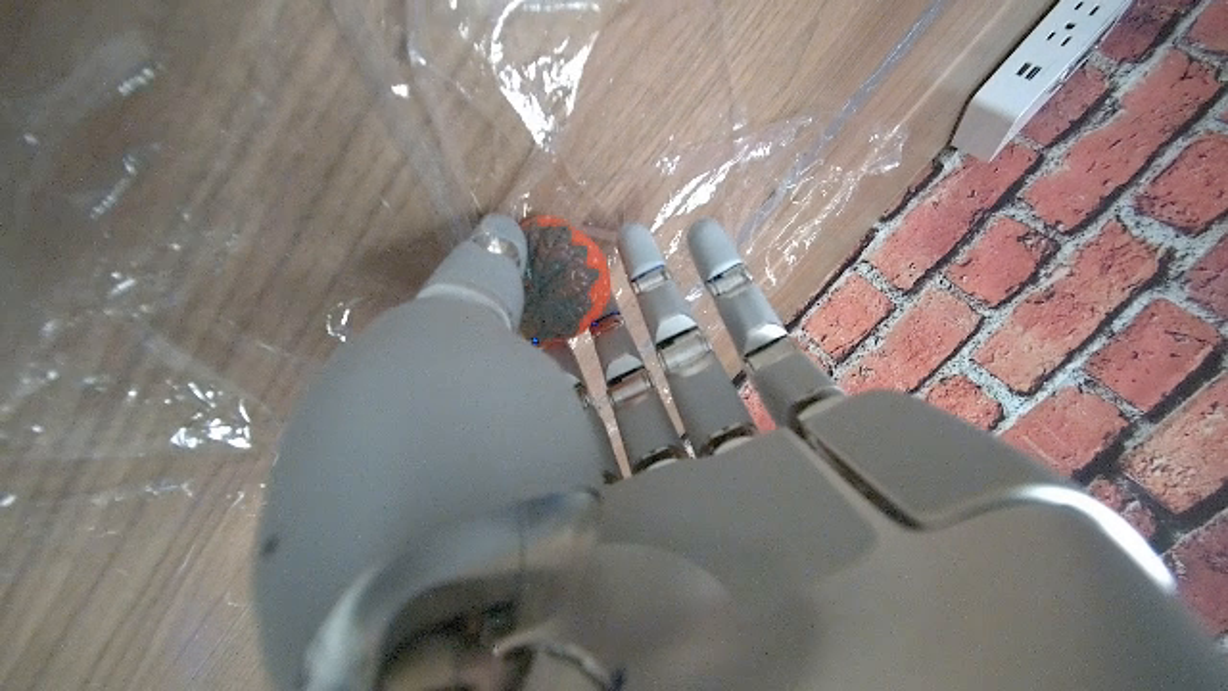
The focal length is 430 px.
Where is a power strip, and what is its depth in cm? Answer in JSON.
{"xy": [1048, 70], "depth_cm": 38.9}
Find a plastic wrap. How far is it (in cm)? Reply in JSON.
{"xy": [173, 288], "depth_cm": 10.2}
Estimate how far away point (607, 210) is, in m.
0.184
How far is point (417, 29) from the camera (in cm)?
10.1
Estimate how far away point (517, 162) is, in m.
0.140
